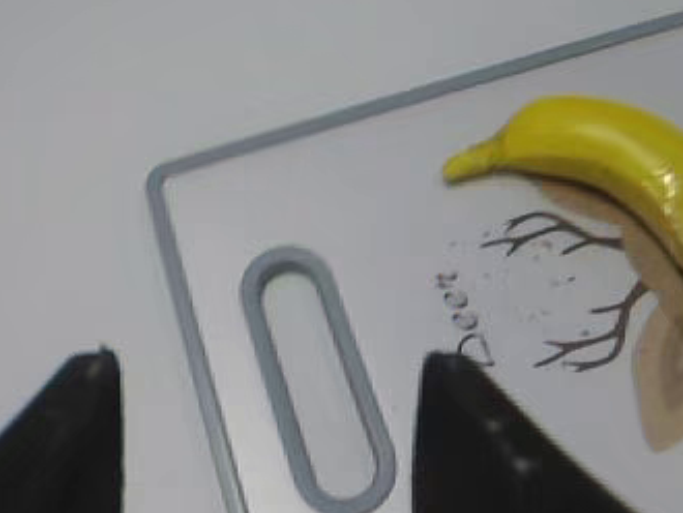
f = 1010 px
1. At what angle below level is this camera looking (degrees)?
66
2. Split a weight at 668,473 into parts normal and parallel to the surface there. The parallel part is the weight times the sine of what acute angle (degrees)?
2
